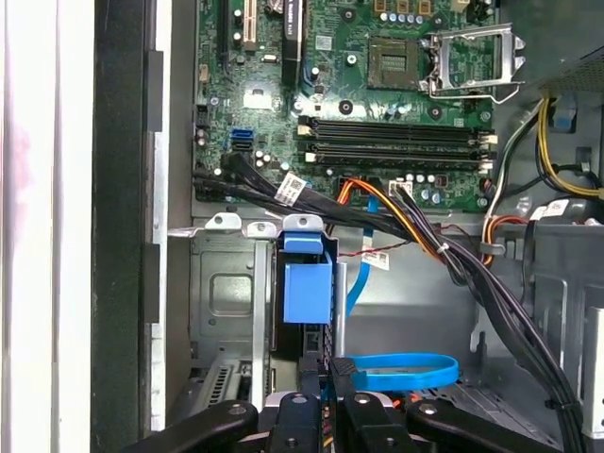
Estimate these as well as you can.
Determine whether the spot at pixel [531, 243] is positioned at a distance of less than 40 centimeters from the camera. yes
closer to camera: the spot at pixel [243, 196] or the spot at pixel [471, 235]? the spot at pixel [243, 196]
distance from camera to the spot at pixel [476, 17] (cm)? ~30.8 centimeters
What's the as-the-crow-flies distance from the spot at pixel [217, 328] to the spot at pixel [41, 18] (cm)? ~29.8 centimeters
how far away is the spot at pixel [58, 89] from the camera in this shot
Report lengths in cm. ~31.0 centimeters
